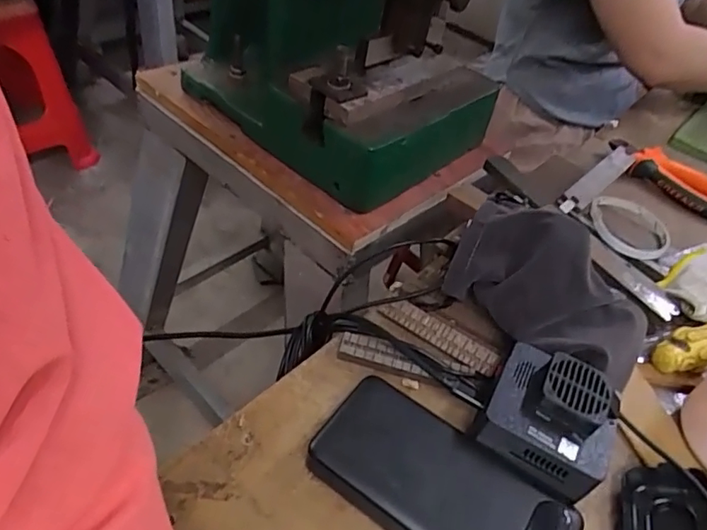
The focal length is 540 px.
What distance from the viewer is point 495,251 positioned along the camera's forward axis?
15.37 inches

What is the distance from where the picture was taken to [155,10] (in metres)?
1.71

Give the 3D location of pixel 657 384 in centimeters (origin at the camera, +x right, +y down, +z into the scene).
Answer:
(23.4, 9.2, 41.1)

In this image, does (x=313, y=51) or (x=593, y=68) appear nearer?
(x=313, y=51)

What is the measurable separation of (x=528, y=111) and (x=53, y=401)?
89.2 cm

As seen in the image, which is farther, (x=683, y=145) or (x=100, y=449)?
(x=683, y=145)

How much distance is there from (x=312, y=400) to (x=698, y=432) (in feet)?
0.88

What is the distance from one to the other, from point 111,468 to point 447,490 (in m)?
0.19

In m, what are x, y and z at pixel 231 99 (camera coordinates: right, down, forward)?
(-0.143, -0.195, 0.636)

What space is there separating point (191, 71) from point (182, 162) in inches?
5.65

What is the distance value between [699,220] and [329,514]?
19.86 inches

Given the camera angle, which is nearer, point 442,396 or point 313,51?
point 442,396

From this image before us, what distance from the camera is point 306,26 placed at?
2.203 feet

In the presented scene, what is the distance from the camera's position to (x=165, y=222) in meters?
0.87

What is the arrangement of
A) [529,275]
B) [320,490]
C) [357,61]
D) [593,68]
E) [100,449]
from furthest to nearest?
[593,68] → [357,61] → [529,275] → [320,490] → [100,449]

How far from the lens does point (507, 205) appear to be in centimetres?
40.9

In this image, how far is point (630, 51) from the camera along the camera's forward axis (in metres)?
0.69

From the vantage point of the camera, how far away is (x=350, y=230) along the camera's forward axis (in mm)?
536

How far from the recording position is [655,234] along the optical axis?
0.52 meters

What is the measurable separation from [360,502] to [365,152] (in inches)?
12.22

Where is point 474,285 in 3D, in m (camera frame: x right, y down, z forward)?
(0.091, 0.016, 0.403)

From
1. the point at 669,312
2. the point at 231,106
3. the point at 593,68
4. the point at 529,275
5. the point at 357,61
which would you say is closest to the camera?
the point at 529,275

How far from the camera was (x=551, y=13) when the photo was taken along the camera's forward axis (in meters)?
0.75
